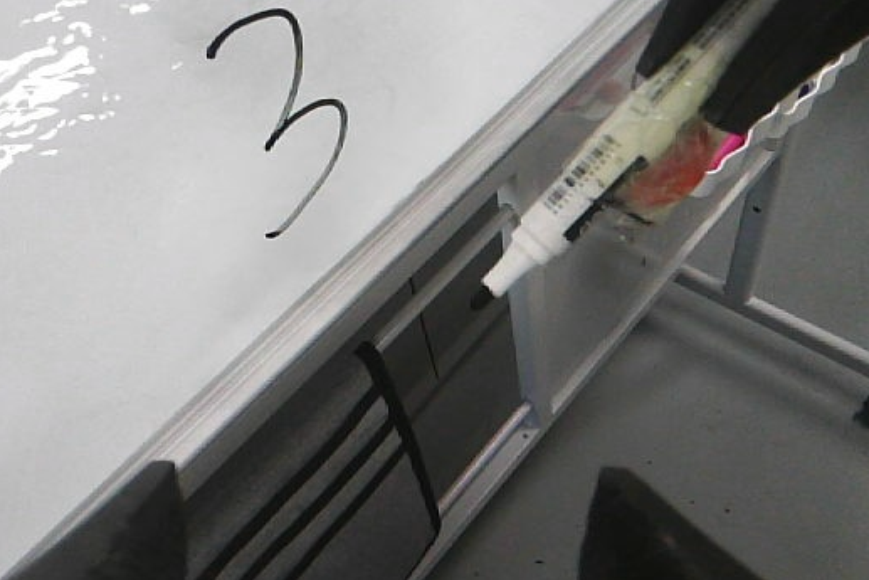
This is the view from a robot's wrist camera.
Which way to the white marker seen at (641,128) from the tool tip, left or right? right
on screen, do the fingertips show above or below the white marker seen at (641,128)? below
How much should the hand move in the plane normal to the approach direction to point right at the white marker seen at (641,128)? right by 6.4 cm, then up by 3.7 cm
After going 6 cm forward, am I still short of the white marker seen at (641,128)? yes
